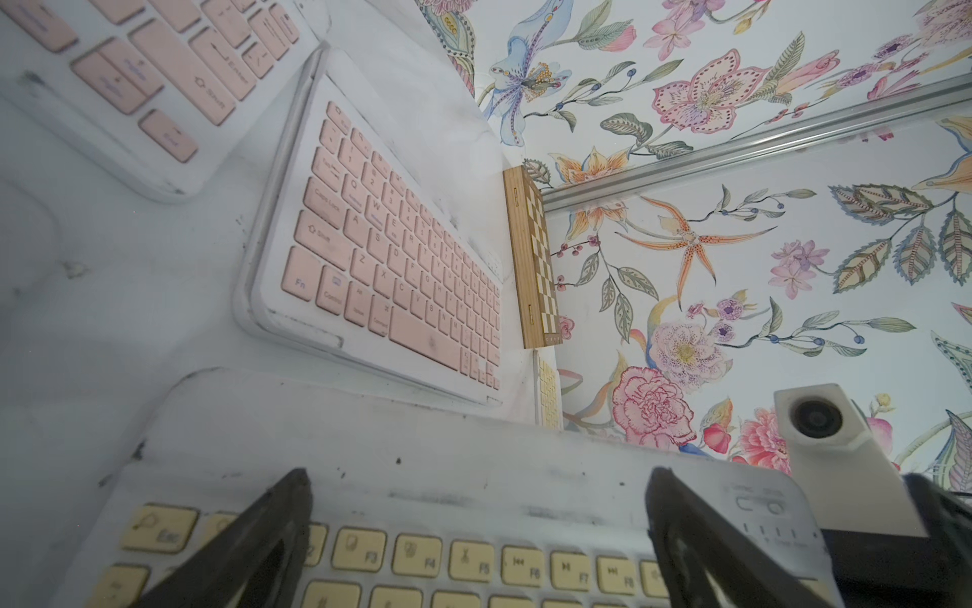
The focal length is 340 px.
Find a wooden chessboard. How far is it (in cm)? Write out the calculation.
Location: (524, 201)
Opposite edges: (520, 166), (543, 346)
Size in pixels = sqrt((543 - 520)^2 + (346 - 166)^2) = 181 px
Real size: about 23.7 cm
Depth = focal length * real size / size in pixels = 340 * 23.7 / 181 = 44.5 cm
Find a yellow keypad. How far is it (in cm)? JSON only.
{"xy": [160, 526], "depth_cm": 7.9}
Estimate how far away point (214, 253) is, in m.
0.120
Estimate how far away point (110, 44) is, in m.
0.098
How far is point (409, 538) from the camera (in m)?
0.093
